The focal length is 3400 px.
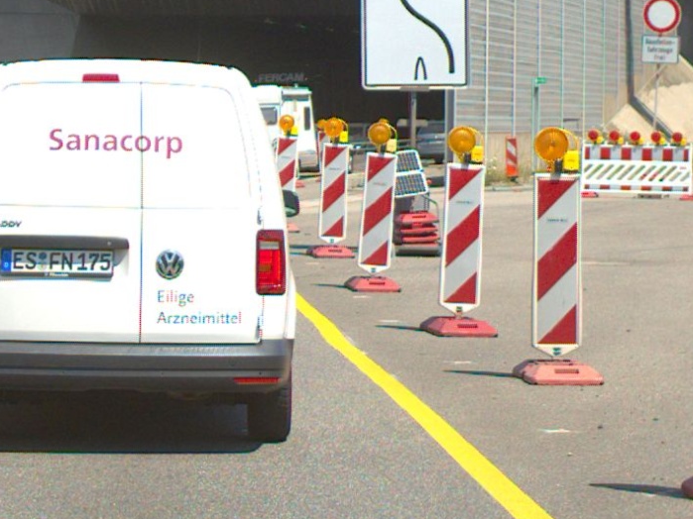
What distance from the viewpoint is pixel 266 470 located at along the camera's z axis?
15.0m

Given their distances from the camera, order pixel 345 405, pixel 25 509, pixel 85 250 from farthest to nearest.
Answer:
1. pixel 345 405
2. pixel 85 250
3. pixel 25 509

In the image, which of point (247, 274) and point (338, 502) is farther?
point (247, 274)

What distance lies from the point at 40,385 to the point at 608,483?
103 inches

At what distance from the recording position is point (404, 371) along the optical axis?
821 inches

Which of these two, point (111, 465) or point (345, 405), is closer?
point (111, 465)

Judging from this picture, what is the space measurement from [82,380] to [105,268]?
0.51 metres

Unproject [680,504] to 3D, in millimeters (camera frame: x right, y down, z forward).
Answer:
(1359, 992, 13917)

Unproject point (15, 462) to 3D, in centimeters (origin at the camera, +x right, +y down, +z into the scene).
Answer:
(-149, 90, 1522)

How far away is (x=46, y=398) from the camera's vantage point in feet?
52.2

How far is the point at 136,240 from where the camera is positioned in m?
15.3

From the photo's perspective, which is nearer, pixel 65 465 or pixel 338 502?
pixel 338 502

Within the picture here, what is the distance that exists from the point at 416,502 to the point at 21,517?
1739 mm

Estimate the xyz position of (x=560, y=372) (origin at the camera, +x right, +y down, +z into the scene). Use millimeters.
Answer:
(1288, 675, 20485)

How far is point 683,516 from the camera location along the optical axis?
13.6 meters

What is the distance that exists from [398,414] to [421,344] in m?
5.59

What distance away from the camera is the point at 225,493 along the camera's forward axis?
1403 centimetres

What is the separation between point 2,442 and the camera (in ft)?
52.8

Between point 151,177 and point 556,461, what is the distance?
228 centimetres

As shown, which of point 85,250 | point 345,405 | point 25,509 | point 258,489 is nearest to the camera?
point 25,509

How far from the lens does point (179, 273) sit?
1531cm

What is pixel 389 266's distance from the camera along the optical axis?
31615mm

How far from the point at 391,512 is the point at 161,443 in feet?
9.94
